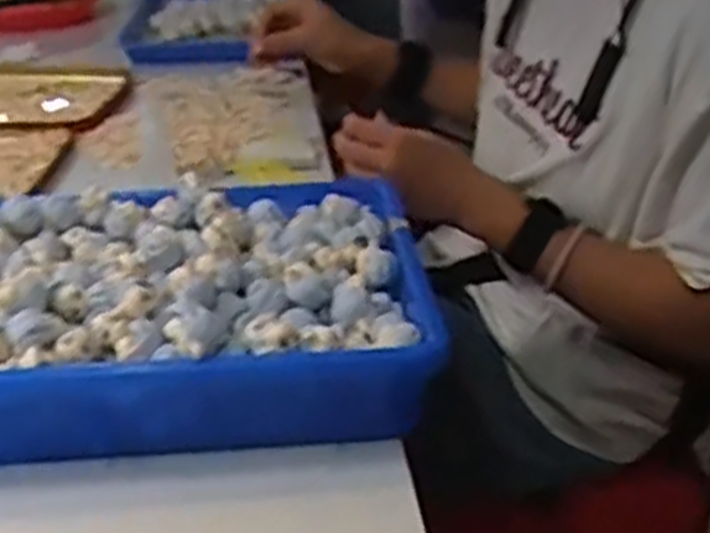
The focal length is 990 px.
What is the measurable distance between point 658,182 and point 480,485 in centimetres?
37.0

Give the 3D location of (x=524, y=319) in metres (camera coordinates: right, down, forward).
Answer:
(0.148, 0.047, 0.864)

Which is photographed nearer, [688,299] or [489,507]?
[688,299]

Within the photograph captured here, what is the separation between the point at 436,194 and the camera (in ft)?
2.662

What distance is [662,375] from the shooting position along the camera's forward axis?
866 mm

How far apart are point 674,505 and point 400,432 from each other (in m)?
0.477

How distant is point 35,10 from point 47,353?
897 millimetres

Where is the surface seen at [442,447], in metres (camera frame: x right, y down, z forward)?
(0.083, 0.171, 0.934)

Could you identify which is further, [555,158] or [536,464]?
[536,464]

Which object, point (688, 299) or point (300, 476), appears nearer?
point (300, 476)

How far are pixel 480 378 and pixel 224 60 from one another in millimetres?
516

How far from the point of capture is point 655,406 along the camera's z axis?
885 mm

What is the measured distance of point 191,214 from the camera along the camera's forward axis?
665 mm

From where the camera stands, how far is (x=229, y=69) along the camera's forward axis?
1.147 m

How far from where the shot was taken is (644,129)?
0.685 metres

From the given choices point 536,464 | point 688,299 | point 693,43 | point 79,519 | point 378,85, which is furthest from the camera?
point 378,85

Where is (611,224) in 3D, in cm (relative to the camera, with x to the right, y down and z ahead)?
(20.9, -3.4, 81.0)

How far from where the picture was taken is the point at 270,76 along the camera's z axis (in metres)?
1.090

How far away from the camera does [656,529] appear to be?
92.7 cm

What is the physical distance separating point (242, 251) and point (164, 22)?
72.2cm

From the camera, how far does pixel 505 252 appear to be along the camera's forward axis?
77.7cm

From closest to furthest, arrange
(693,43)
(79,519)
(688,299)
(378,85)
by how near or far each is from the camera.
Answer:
(79,519) < (693,43) < (688,299) < (378,85)

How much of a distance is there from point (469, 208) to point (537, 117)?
0.107 metres
